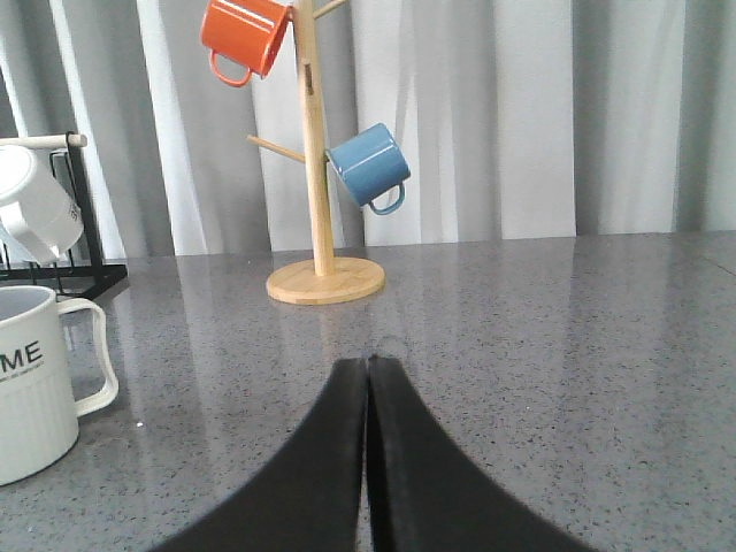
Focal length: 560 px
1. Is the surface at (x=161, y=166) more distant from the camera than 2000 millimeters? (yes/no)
no
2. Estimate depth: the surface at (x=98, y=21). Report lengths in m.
0.746 meters
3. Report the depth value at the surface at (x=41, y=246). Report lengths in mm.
570 millimeters
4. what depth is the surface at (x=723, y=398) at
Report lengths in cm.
36.9 centimeters
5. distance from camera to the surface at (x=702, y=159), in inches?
29.3 inches
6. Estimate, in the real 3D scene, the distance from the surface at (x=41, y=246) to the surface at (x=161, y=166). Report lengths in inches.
10.0 inches
